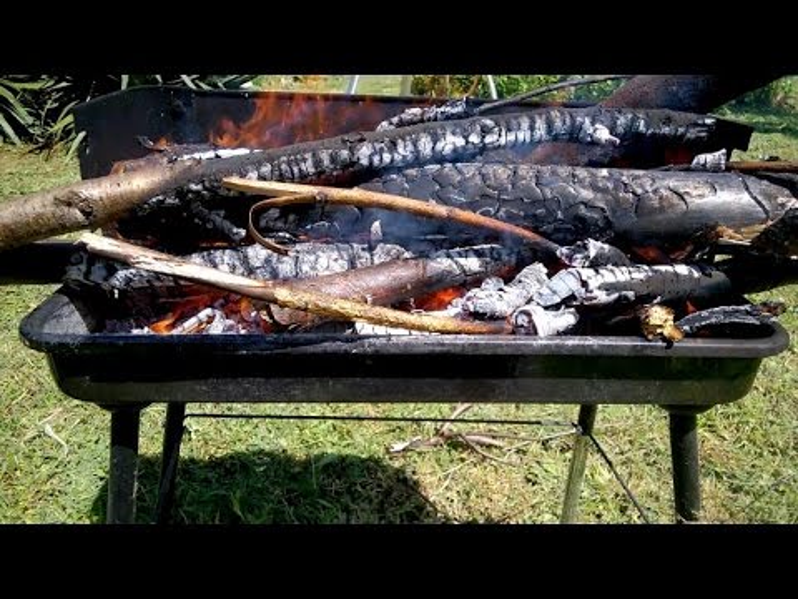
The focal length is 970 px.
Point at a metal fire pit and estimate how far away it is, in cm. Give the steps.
Position in the image: (346, 355)
Edges: (0, 262), (738, 395)
Apparent size = sqrt((738 - 0)^2 + (395 - 262)^2) = 750 px
Actual size ≈ 78.6 cm
Distance = focal length * actual size / apparent size = 970 * 78.6 / 750 = 101.7 cm
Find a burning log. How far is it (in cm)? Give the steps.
Position in the image: (283, 293)
Edges: (80, 240), (506, 330)
Apparent size = sqrt((506 - 80)^2 + (330 - 240)^2) = 435 px
Actual size ≈ 46.8 cm
Distance = focal length * actual size / apparent size = 970 * 46.8 / 435 = 104.4 cm
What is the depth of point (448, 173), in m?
1.19
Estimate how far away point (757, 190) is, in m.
1.13
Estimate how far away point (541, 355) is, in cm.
98.7
